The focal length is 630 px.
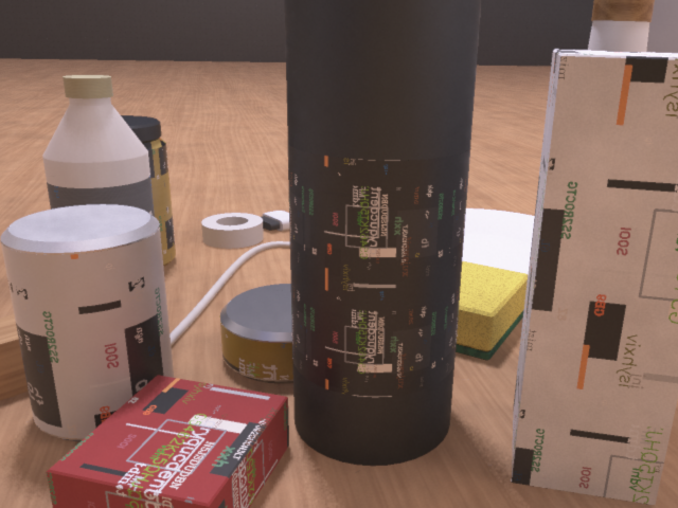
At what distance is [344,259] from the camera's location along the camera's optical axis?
28.3cm

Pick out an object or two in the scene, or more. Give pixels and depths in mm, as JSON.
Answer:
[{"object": "can", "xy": [87, 311], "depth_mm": 312}, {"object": "plug", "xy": [275, 220], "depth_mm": 683}, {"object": "box", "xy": [176, 450], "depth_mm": 283}]

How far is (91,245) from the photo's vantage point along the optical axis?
12.00 inches

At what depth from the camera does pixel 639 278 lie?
255 mm

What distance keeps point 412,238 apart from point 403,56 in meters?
0.077

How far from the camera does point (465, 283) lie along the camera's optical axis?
0.454 meters

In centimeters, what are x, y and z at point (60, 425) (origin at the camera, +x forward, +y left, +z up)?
(33.3, 14.1, -8.8)

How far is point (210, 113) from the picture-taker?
5.156ft

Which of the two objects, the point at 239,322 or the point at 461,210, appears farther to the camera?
the point at 239,322

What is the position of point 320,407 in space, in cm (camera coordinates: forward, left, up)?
(31.8, 0.9, -7.7)

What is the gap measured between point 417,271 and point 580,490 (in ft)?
0.431

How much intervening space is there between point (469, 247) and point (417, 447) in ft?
1.096

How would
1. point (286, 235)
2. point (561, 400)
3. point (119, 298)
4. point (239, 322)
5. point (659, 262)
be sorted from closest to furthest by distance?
point (659, 262) → point (561, 400) → point (119, 298) → point (239, 322) → point (286, 235)

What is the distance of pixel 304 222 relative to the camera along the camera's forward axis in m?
0.292

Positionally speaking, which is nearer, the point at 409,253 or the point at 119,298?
the point at 409,253

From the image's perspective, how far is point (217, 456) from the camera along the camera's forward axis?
10.95 inches

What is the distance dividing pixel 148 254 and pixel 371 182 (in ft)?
0.420

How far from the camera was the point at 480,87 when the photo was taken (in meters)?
2.459
